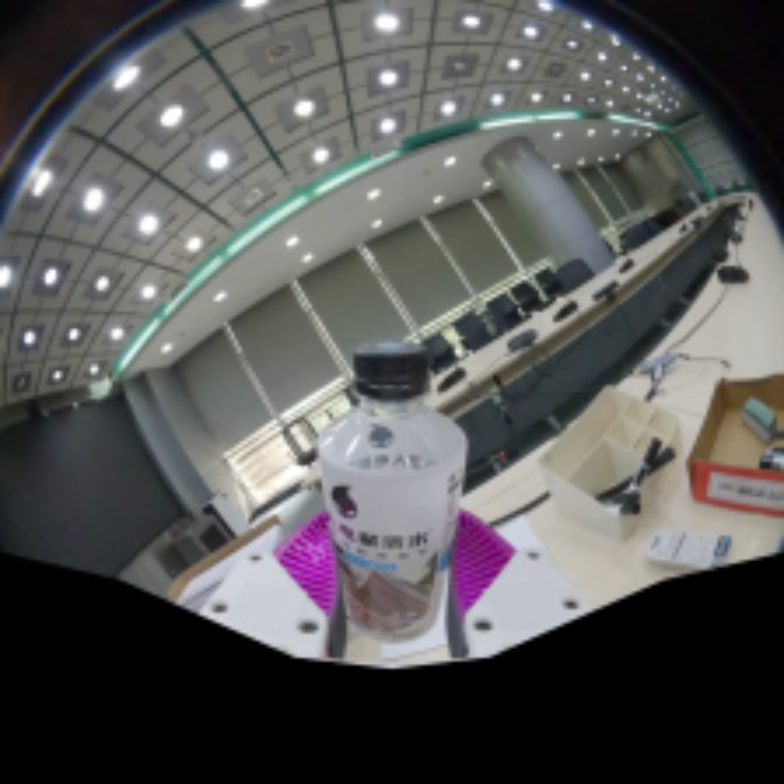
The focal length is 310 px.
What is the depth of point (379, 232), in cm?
500.2
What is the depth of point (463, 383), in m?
1.75
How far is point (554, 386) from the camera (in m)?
1.85
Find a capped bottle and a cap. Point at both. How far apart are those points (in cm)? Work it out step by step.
Capped bottle: at (383, 491), depth ~ 8.6 cm
Cap: at (386, 365), depth ~ 9.1 cm
Gap in the image plane ~ 3.7 cm
Depth gap = 9.1 - 8.6 = 0.5 cm
Total distance = sqrt(gap in the image plane**2 + depth gap**2) = sqrt(3.7**2 + 0.5**2) = 3.7 cm
